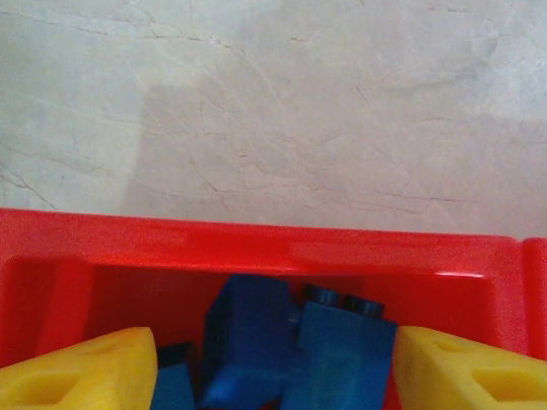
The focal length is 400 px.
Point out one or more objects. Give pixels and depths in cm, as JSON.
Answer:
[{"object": "blue legos", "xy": [296, 354], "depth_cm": 11.8}]

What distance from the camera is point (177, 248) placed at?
8.1 cm

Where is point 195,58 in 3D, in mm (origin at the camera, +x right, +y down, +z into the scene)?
(-33, -63, 169)

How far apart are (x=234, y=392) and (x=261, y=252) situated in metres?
0.057

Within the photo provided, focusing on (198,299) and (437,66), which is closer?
(198,299)

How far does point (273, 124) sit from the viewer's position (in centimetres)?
16.9

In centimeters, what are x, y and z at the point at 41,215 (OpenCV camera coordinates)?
(-4.6, 0.2, 7.9)

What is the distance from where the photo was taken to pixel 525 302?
0.293 ft

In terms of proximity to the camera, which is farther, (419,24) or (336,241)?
(419,24)

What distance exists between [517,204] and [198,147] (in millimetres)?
142

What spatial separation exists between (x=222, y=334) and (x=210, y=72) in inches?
4.27

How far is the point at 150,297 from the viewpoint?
0.150 metres

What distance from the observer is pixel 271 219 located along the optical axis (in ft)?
0.537

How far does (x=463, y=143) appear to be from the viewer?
0.178m

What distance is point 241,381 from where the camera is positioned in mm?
113

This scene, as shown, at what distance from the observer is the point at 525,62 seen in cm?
18.7

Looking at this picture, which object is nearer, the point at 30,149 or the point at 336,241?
the point at 336,241

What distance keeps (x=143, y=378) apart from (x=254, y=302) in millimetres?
41
